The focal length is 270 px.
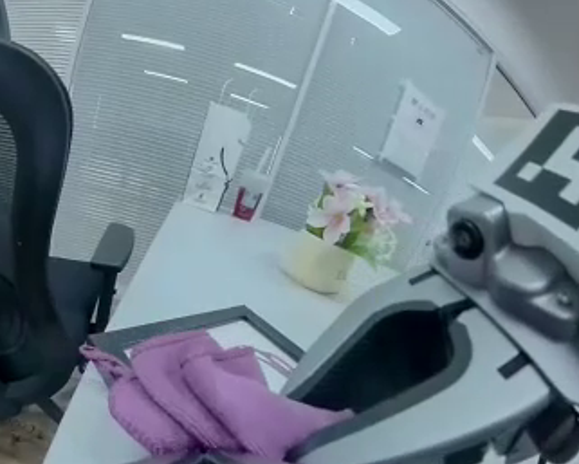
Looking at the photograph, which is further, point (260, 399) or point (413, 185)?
point (413, 185)

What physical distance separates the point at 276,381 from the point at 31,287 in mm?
324

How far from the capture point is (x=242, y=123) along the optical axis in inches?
30.51

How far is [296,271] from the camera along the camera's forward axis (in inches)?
17.93

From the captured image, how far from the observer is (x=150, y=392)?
7.8cm

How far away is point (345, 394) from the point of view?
129 millimetres

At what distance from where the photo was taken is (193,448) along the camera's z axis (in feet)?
0.23

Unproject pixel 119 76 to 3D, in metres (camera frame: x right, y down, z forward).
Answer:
(-0.745, -0.816, 1.150)

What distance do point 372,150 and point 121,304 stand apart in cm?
165.6

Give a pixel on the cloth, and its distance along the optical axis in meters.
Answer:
(193, 392), 0.084 meters

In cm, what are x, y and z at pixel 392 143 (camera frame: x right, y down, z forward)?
(59.6, -51.6, 166.4)

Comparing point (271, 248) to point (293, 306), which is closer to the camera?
point (293, 306)

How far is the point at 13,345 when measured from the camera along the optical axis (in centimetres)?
28.5

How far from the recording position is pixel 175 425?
7.4 centimetres

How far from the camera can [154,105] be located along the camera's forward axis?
1238 mm

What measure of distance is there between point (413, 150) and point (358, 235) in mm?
1525

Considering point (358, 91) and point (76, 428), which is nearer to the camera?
point (76, 428)

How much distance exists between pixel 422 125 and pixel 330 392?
74.86 inches
